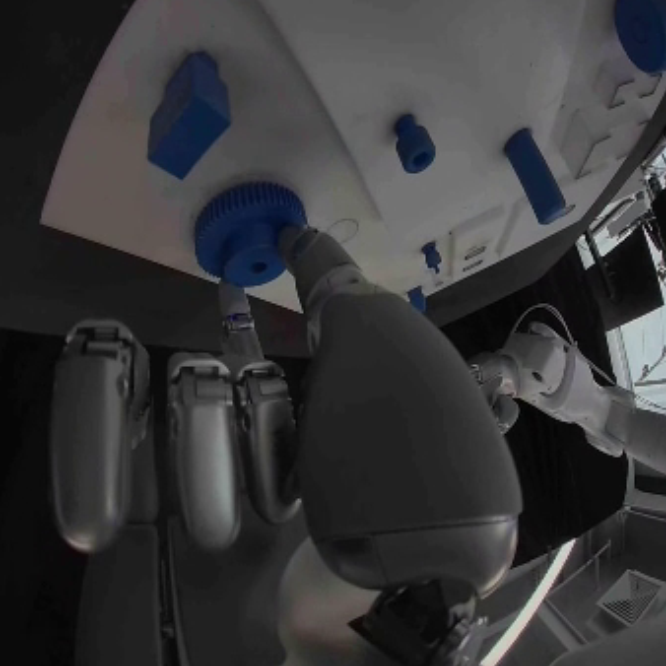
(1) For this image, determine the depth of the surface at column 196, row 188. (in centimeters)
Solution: 10 centimeters
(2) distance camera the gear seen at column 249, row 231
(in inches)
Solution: 4 inches
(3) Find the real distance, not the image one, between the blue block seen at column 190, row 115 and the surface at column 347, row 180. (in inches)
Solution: 4 inches
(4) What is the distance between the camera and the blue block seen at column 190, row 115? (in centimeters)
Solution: 5 centimeters
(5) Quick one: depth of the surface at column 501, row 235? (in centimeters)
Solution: 24 centimeters
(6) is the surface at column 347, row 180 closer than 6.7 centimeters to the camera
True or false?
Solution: false
